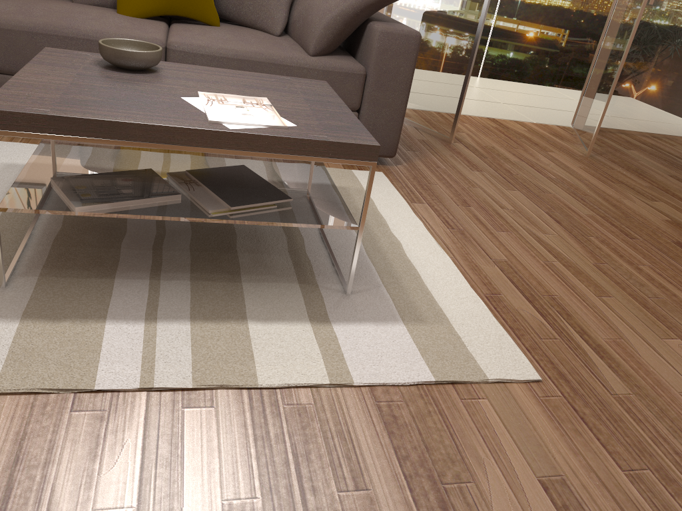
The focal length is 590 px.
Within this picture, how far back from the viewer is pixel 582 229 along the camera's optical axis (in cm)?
307

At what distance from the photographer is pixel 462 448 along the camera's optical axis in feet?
4.99

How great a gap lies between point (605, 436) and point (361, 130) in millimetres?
1176

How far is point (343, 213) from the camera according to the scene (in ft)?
6.74

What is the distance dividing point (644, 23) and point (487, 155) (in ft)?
7.25

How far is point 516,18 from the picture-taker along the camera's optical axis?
809 cm

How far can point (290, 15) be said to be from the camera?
3.36m

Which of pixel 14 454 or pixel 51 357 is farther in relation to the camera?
pixel 51 357

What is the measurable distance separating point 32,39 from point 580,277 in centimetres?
268

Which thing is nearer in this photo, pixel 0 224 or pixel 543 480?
pixel 543 480

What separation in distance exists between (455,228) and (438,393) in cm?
124

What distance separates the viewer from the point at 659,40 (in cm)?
506

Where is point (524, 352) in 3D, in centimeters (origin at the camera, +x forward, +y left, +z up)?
(196, -61, -32)

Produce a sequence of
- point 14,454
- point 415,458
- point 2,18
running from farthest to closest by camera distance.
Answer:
point 2,18, point 415,458, point 14,454

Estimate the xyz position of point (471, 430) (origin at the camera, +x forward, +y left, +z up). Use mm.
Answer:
(1588, -352, -470)

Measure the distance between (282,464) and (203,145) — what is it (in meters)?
0.91

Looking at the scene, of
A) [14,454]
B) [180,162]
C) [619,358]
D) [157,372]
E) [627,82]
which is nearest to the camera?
[14,454]

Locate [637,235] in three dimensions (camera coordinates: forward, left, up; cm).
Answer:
(312, -157, 11)

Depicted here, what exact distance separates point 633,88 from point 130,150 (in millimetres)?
4645

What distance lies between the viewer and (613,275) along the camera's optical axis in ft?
8.59

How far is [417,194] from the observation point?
3.12 meters

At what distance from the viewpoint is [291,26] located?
130 inches

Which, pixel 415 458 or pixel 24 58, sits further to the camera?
pixel 24 58
